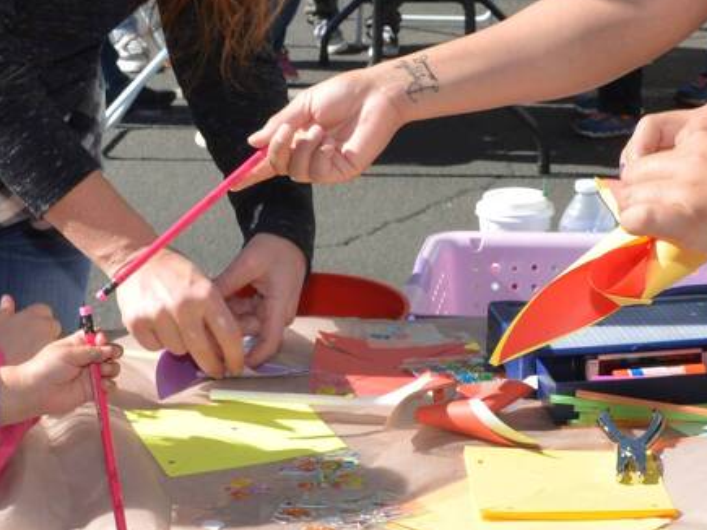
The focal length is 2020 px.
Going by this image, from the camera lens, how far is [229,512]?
204 centimetres

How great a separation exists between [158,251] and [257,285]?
29cm

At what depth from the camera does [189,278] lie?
2.26 m

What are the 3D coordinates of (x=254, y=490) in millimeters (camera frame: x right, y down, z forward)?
(-103, 235, 2098)

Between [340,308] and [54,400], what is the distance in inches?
24.9

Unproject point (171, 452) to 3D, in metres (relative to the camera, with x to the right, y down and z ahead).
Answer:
(-0.20, 0.20, 2.17)

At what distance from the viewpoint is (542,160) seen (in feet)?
20.3

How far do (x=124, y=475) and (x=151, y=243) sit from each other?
0.27m

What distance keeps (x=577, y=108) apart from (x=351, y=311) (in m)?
4.27

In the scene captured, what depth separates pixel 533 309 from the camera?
192cm

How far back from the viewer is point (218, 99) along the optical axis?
8.44 feet

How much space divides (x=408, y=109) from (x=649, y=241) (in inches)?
19.0

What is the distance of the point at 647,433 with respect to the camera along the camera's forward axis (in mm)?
2177

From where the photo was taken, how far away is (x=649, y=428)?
7.25 feet

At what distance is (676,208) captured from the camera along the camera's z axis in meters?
1.55

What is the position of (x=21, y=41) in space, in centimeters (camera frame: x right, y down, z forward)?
(-38, -25, 230)

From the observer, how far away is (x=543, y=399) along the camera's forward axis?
90.2 inches

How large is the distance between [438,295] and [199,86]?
21.2 inches
